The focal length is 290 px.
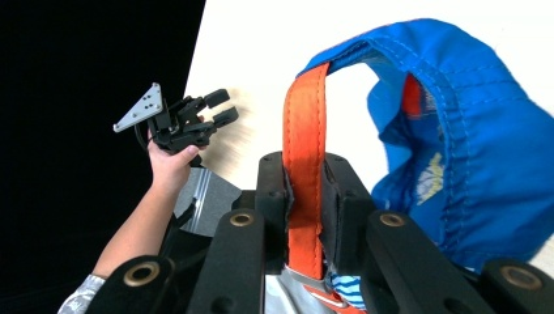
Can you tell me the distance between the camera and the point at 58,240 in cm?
122.2

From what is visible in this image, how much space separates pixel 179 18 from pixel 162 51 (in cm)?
14.7

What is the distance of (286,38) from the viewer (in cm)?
44.4

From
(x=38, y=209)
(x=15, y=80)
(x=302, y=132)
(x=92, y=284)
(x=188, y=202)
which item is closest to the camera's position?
(x=302, y=132)

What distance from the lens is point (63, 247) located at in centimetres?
124.7

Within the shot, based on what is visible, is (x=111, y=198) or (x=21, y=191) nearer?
(x=21, y=191)

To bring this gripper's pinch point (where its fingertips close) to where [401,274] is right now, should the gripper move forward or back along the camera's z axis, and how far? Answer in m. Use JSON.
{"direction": "back", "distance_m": 0.059}

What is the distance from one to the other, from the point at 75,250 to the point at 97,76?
31.49 inches

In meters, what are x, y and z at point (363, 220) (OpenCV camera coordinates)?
(0.024, 0.017, 0.076)

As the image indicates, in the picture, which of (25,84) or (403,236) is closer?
(403,236)

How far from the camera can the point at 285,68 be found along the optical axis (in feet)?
1.45

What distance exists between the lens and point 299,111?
93 mm

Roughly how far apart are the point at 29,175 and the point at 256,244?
1361 mm

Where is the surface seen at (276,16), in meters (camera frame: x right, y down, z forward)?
(0.000, -0.230, 0.463)

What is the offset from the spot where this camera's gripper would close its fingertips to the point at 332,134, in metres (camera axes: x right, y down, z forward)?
(0.066, -0.037, 0.268)

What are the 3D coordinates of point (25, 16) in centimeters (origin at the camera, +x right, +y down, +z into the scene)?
(-78.0, -43.6, 88.0)

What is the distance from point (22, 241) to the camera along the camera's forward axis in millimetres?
1142

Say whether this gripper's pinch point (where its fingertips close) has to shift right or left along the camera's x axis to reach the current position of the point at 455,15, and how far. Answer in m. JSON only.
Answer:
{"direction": "right", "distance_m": 0.175}

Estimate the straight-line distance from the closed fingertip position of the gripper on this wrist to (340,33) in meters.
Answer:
0.33

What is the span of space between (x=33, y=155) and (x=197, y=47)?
87.5cm

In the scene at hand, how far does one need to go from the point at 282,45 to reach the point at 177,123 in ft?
0.68

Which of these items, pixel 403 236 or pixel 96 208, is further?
pixel 96 208

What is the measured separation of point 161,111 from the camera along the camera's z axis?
41.4 cm

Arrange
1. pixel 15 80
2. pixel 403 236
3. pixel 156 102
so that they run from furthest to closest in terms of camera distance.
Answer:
pixel 15 80, pixel 156 102, pixel 403 236

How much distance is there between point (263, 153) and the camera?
462 millimetres

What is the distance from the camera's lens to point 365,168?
34.7cm

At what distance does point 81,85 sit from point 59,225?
2.013 ft
